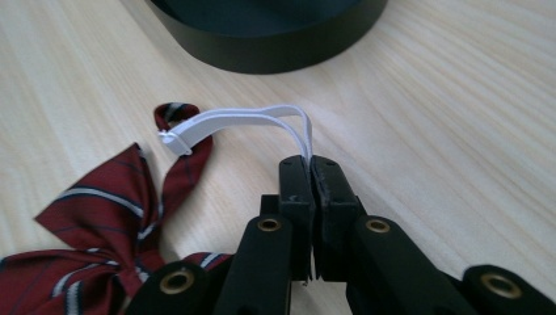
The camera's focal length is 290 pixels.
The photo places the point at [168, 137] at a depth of thirteen centimetres.
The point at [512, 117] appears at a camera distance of fourteen centimetres.
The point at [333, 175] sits nine centimetres from the camera.
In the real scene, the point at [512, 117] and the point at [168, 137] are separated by sixteen centimetres, point to point.
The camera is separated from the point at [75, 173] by fifteen centimetres.
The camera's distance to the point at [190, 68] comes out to seventeen centimetres.
